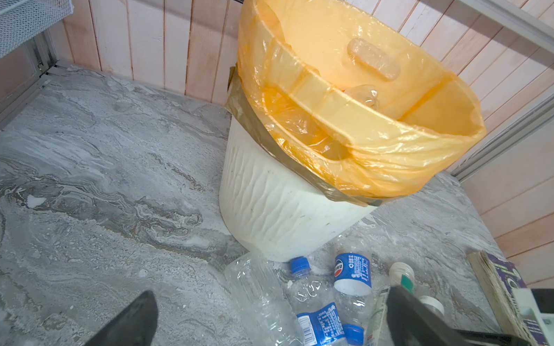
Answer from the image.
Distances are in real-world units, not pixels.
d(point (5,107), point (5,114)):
15 millimetres.
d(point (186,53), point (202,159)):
235 millimetres.
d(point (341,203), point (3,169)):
471 millimetres.
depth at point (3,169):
328 millimetres.
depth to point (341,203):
243 millimetres.
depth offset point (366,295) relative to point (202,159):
-98 millimetres.
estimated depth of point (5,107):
379 millimetres.
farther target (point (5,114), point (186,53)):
Point (186,53).
